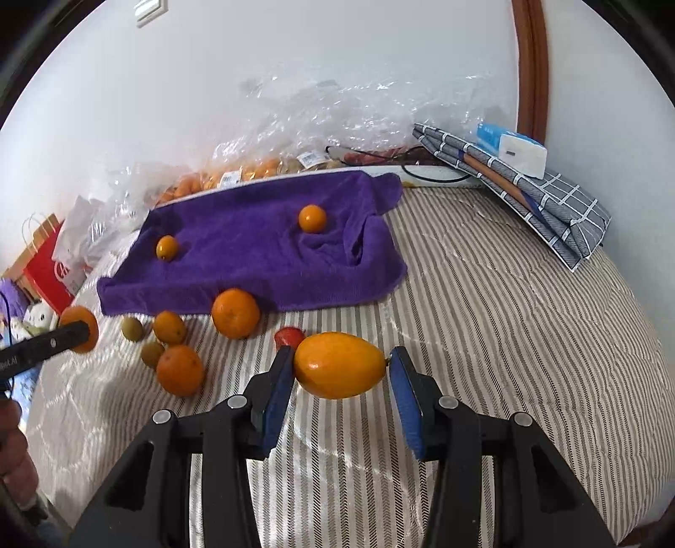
Pixel (325, 451) and pixel (399, 199): which is further from the camera?
Answer:
pixel (399, 199)
How much distance separates the camera from pixel (345, 497)?
Answer:
0.116m
Could you figure out which of pixel (184, 322) and pixel (180, 358) is farther away?
Answer:
pixel (184, 322)
Estimate the distance between the camera and pixel (447, 239).
Answer:
0.270m
At what distance from the camera does pixel (251, 334) appear?
Answer:
0.210m
how far between pixel (251, 334) and pixel (345, 497)
Answer:
0.148m
